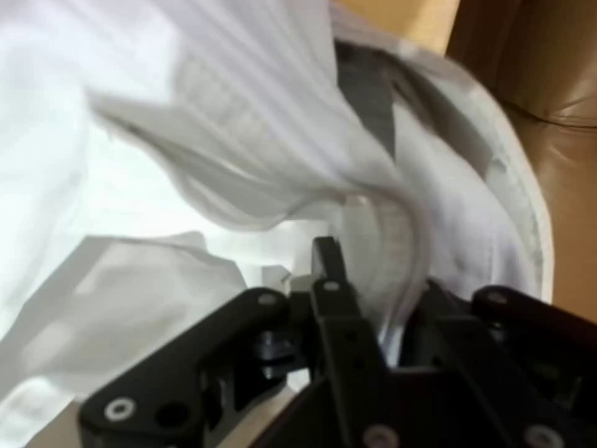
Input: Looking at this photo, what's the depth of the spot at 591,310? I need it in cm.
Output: 85
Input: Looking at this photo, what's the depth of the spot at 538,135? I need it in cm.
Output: 63
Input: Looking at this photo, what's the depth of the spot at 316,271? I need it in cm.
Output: 15
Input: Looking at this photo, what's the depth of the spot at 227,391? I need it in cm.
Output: 11
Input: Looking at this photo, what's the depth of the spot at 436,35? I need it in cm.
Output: 49
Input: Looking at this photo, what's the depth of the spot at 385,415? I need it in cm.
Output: 7
